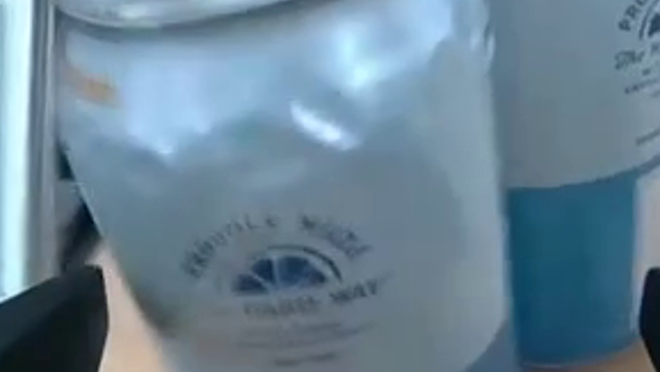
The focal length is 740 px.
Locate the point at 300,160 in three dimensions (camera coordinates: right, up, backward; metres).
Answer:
(-0.004, 0.003, -0.089)

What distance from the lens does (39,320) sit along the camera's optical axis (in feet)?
0.278

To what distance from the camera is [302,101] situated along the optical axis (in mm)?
88

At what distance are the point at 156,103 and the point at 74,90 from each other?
0.047ft

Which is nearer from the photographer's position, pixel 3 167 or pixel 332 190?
pixel 332 190

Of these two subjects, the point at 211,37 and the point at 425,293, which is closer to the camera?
the point at 211,37

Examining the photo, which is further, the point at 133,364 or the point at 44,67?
the point at 44,67

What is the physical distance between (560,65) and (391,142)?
2.18 inches

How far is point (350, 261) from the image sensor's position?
0.323ft

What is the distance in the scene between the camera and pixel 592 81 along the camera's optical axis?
0.138 m

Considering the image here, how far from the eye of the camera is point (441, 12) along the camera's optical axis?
97mm

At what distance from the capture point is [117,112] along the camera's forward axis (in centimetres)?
9.1

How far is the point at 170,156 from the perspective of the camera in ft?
0.292

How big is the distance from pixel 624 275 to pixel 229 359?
0.101m

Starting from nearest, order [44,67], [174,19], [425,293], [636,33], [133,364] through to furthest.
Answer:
[174,19], [425,293], [636,33], [133,364], [44,67]

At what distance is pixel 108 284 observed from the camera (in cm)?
24.6

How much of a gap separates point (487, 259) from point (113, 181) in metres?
0.058

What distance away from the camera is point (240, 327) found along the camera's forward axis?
0.336 feet

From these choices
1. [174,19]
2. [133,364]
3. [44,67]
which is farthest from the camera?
[44,67]

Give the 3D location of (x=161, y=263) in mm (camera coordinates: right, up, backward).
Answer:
(-23, -10, -99)

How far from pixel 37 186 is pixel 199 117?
0.171 m

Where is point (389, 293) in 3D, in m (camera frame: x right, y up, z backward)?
(0.008, -0.015, -0.104)

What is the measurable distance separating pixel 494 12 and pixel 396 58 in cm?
4.6
